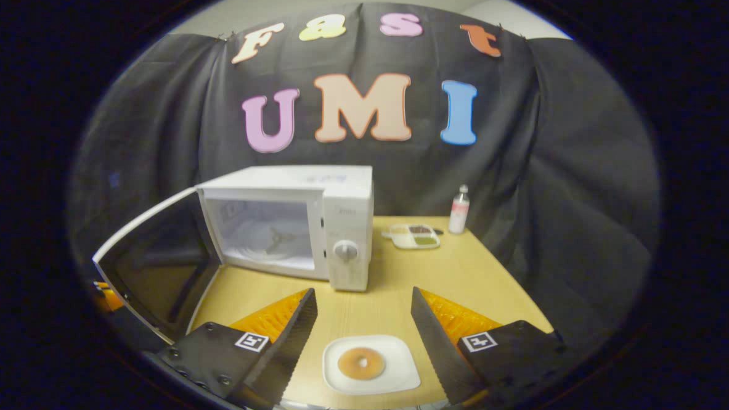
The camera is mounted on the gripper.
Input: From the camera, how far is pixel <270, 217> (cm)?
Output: 64.8 cm
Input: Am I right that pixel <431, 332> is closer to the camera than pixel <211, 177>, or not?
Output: Yes
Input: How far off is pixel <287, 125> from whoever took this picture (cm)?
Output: 67.7 cm
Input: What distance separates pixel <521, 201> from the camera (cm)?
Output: 76.4 cm
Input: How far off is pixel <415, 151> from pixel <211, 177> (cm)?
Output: 90.6 cm
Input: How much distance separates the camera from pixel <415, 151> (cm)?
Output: 74.5 cm
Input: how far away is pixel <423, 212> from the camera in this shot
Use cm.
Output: 84.2 cm
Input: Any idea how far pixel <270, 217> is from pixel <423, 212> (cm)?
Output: 62.6 cm
